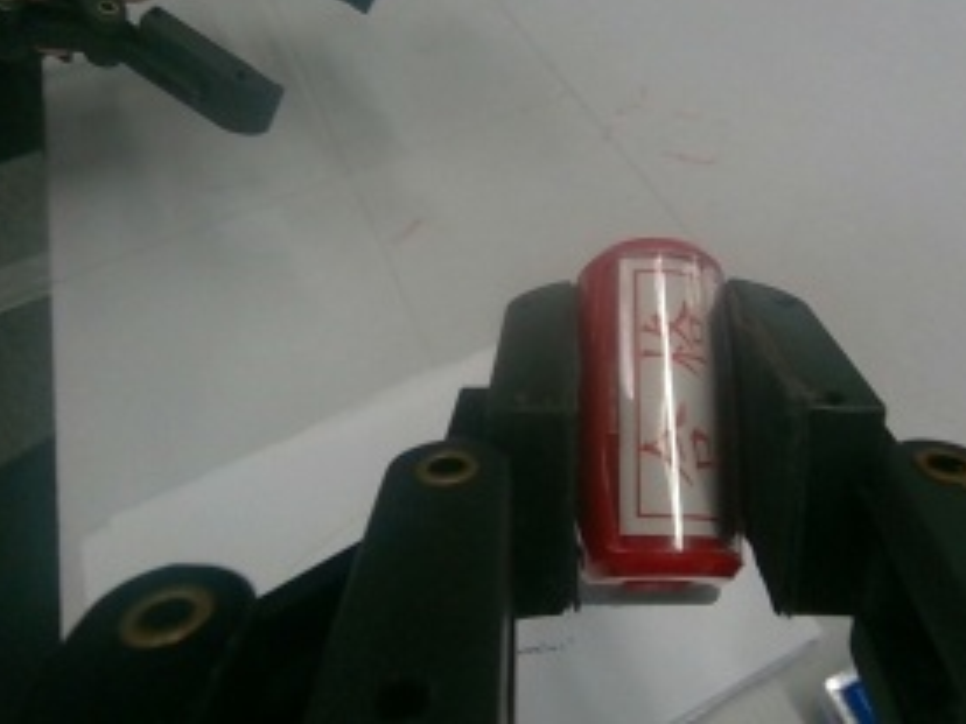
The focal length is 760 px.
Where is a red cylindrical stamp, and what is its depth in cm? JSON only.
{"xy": [659, 522], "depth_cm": 8.7}
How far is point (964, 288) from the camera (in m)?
0.226
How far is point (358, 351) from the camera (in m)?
0.228
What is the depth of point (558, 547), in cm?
7.8
